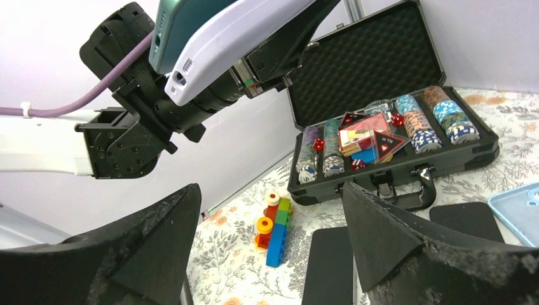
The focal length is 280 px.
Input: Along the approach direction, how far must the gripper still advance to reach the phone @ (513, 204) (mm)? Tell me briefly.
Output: Estimated 95 millimetres.
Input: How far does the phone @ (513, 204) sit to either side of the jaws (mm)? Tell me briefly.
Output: Maybe 314 millimetres right.
